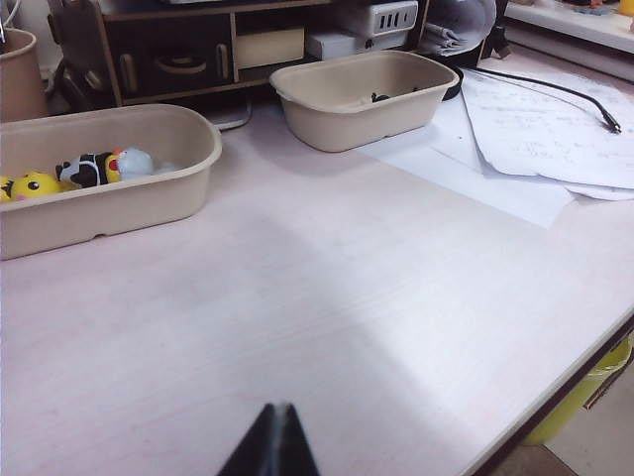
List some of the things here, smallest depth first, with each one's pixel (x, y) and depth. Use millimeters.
1. yellow toy figure: [33, 183]; 298 mm
2. yellow toy figure: [5, 182]; 303 mm
3. beige plastic bin: [22, 96]; 329 mm
4. beige plastic bin: [180, 137]; 361 mm
5. white paper sheet: [444, 152]; 432 mm
6. beige box: [255, 50]; 440 mm
7. white paper sheet: [528, 129]; 477 mm
8. white power strip: [367, 21]; 479 mm
9. black cable: [612, 123]; 491 mm
10. beige plastic bin: [344, 103]; 493 mm
11. yellow trash bin: [612, 362]; 803 mm

